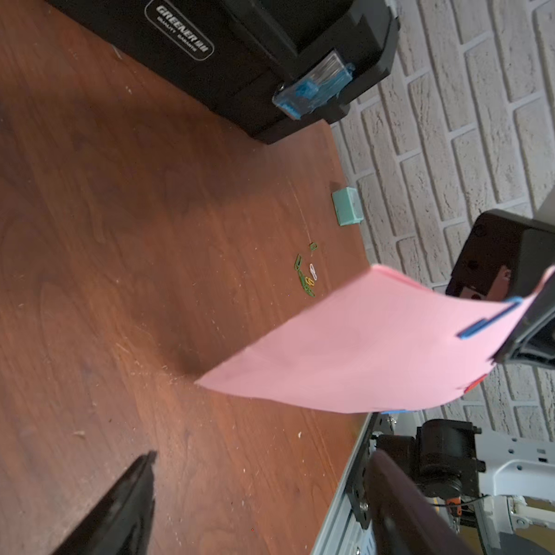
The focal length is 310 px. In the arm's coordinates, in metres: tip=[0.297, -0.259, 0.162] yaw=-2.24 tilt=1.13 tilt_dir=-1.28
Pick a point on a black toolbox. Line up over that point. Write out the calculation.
Black toolbox: at (231, 51)
Going straight down, the gripper lands at: (68, 439)
Gap right in the image: about 0.040 m
Gap up in the image: about 0.287 m
Image right, in the arm's axes = (cos(yaw), sin(yaw)) = (cos(-2.24), sin(-2.24)) = (-0.620, -0.784)
Image up, in the arm's axes = (-sin(yaw), cos(yaw)) = (0.784, -0.620)
Move = gap right * image right + gap up * image up = 0.040 * (-0.620, -0.784) + 0.287 * (0.784, -0.620) = (0.200, -0.209) m
Goal = tip + move = (0.297, -0.259) + (0.200, -0.209) = (0.497, -0.468) m
Length of the move = sqrt(0.200^2 + (-0.209)^2) = 0.289 m
Lined up to begin with (within 0.02 m)? 0.289 >= 0.02, so no
